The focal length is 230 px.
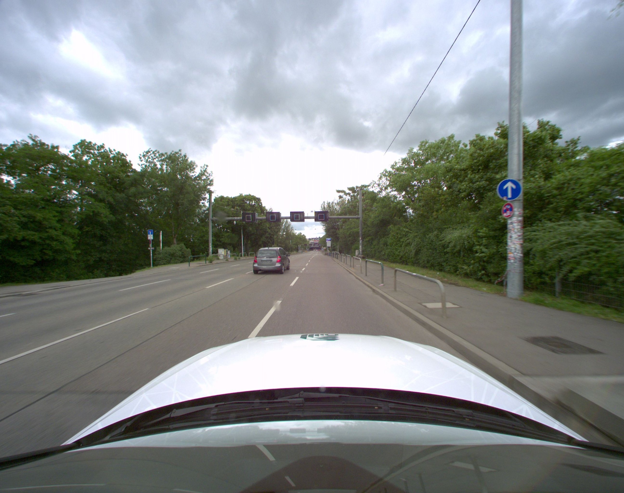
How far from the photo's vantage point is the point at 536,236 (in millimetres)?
6552

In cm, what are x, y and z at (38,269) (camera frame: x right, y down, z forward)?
(-2441, 211, 2048)

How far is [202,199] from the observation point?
31.7 meters

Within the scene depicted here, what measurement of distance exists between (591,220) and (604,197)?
621 millimetres

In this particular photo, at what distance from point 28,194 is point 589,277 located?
105 feet

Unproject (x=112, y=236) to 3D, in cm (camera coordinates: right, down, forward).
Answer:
(-2499, -110, 2860)

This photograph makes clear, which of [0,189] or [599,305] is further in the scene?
[0,189]

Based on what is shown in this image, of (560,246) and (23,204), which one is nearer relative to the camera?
(560,246)

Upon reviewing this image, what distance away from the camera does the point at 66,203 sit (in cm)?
2208

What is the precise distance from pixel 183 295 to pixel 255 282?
3.28 metres

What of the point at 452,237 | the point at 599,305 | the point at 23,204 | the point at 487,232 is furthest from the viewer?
the point at 23,204

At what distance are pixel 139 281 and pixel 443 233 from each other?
14.9 metres

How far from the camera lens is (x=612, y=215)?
230 inches

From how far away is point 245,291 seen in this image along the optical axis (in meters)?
8.39

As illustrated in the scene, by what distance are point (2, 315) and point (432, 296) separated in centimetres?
1084

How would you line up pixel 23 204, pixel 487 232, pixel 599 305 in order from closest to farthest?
pixel 599 305, pixel 487 232, pixel 23 204

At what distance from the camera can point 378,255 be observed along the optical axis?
84.9ft

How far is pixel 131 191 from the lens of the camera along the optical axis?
24773 mm

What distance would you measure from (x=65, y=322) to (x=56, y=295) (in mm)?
4910

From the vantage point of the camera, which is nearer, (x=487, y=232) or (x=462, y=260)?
(x=487, y=232)

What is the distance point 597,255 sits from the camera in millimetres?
5283

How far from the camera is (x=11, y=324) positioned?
492cm

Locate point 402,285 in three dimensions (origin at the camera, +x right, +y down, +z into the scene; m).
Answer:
(3.18, 1.49, 8.66)
